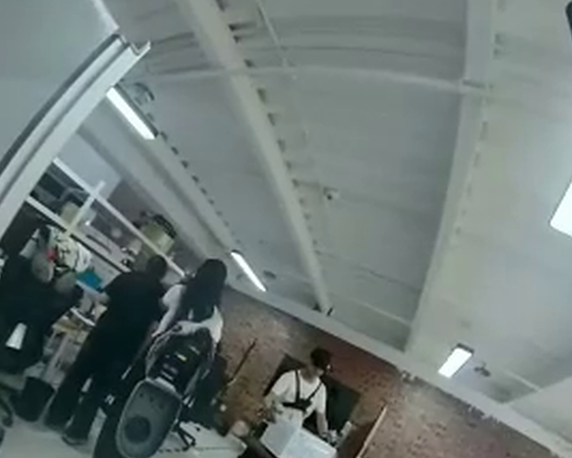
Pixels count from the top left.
How much further away from here is the spot at [300, 178] than the spot at [354, 101]?
a: 0.59 m
b: 0.98 m

b

How much further away from here is the spot at [530, 302] than the spot at [219, 56]?
a: 0.88 m
b: 0.44 m

b

How much further away from here is the spot at [228, 418] than the spot at [121, 65]?
a: 6.01 m
b: 4.10 m
c: 8.83 m
d: 2.79 m

b

Need depth of the spot at [206, 356] from the camera.
a: 1.82 m
b: 3.50 m

a

